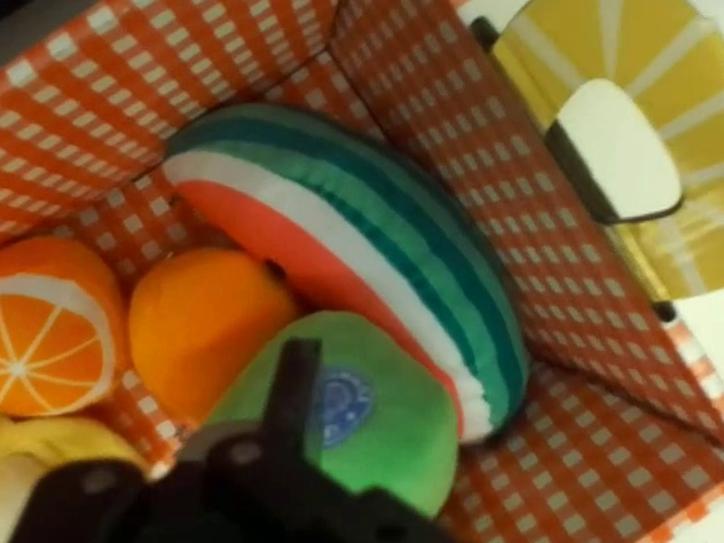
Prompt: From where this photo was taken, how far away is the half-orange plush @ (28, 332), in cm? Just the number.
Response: 23.6

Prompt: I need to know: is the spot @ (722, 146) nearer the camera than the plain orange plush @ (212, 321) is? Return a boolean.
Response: true

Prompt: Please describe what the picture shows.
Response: The picture shows several plush fruits, including a watermelon slice, inside a container with a red and white checkered pattern, with a dark gripper visible at the bottom.

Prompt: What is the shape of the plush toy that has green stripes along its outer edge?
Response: It is shaped like a curved wedge, similar to a half-moon.

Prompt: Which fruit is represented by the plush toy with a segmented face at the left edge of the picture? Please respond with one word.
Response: Orange

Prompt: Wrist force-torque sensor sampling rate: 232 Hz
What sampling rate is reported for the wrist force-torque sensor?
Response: 232 Hz

